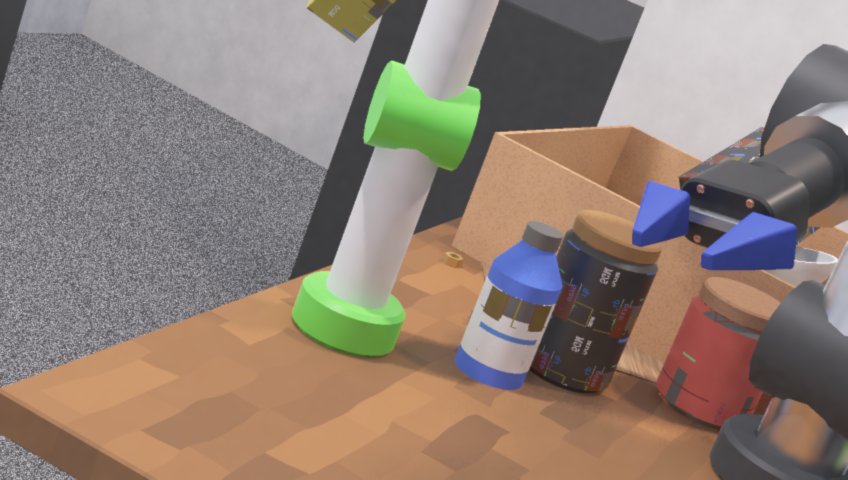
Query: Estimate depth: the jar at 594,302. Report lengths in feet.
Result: Approximately 4.4 ft
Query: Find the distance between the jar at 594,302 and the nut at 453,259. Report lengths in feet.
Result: Approximately 0.8 ft
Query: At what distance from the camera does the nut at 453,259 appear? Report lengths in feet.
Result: Approximately 5.2 ft
